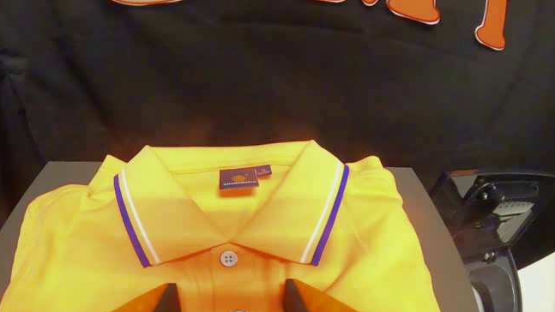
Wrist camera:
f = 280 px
In terms of depth, which comes first from the camera: the surface at (229, 208) or the surface at (150, 3)?

the surface at (229, 208)

Looking at this photo, what's the depth of the surface at (61, 19) in cm?

approximately 46.1 cm

I want to know how far the surface at (379, 129) is from the camera. Give it in cm.

approximately 77.3 cm

Assess if the surface at (413, 3) is at a larger distance from the camera than the surface at (358, 133).

no

Let me know the depth of the surface at (411, 213). Give it in cm.

approximately 23.2 cm

distance from the surface at (413, 3) to the surface at (229, 208) in cm?

approximately 69.3 cm

Estimate how far the surface at (411, 213) lies from the surface at (358, 133) in the physical scene. Give it in cm.

approximately 56.9 cm

